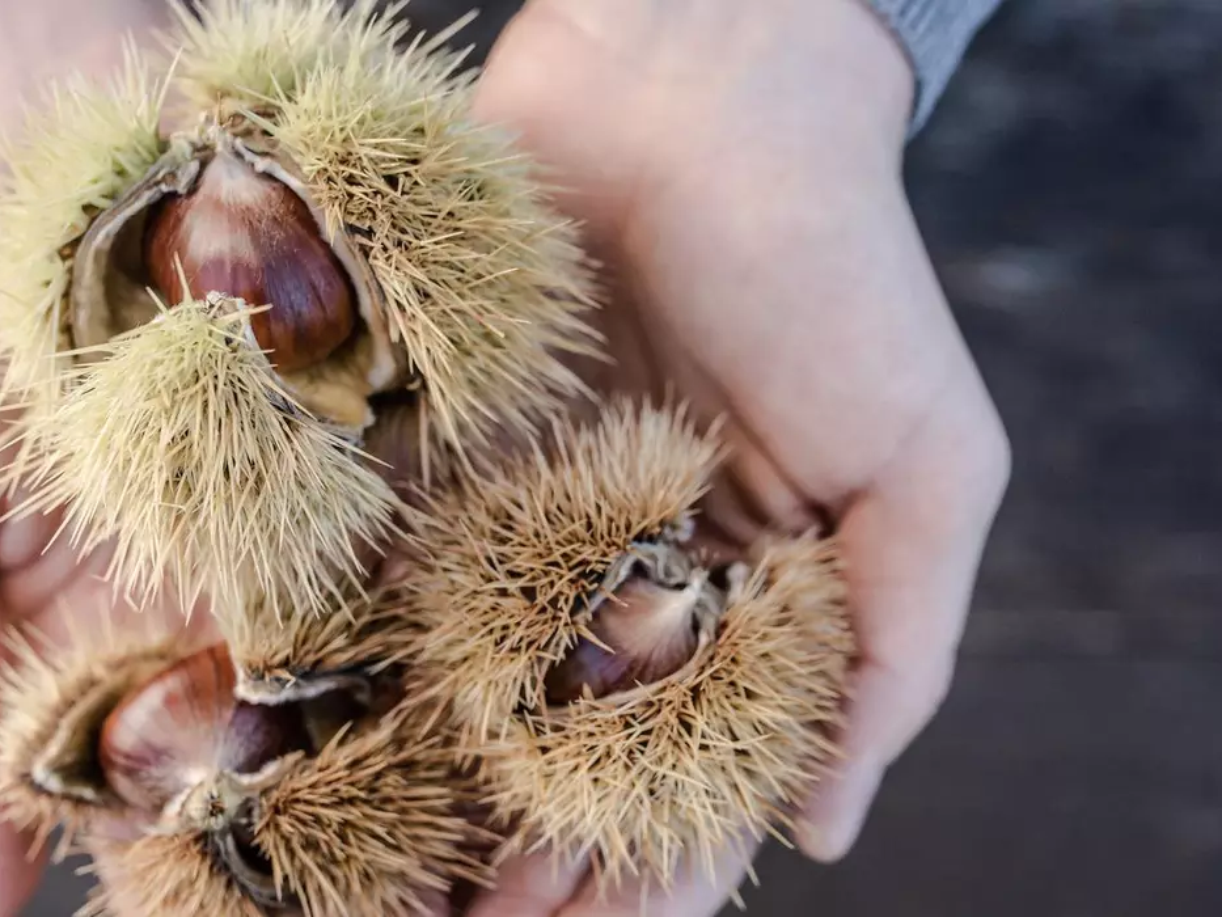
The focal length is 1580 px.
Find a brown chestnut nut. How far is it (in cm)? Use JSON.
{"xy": [254, 258], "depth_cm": 19.6}
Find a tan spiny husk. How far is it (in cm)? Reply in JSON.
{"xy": [650, 734], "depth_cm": 20.7}
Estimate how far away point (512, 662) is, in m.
0.21
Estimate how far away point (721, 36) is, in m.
0.25
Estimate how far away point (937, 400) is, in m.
0.24
